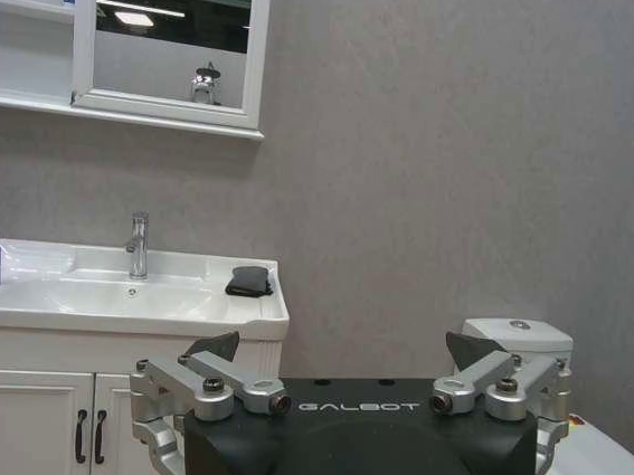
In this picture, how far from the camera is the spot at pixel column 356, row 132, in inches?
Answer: 52.0in
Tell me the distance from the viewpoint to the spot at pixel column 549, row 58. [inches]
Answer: 53.9in
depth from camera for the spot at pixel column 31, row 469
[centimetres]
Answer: 89.2cm
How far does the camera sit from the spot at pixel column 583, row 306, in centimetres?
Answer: 154.6cm
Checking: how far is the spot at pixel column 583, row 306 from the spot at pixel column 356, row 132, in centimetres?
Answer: 104.4cm
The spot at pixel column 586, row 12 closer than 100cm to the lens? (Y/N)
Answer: N
